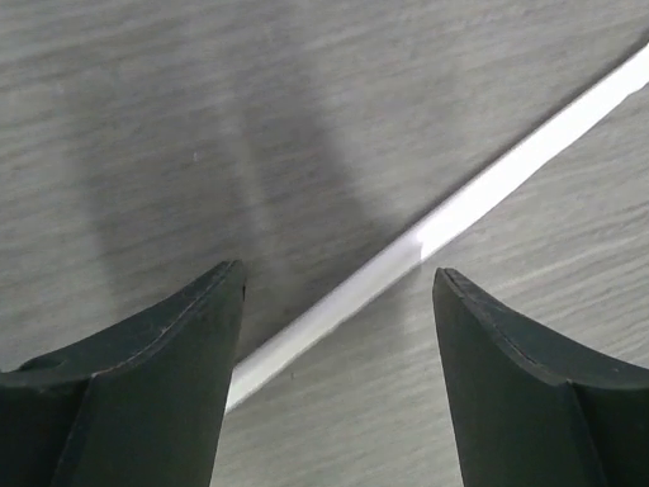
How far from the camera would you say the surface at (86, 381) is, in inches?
Roughly 2.6 inches.
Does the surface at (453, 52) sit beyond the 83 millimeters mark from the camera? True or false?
True.
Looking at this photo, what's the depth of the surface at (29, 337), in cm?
Roughly 14.6 centimeters.
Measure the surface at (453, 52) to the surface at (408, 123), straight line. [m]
Roughly 0.026 meters.
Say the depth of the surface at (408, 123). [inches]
Roughly 6.0 inches.
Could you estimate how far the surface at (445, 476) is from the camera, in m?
Roughly 0.182 meters.
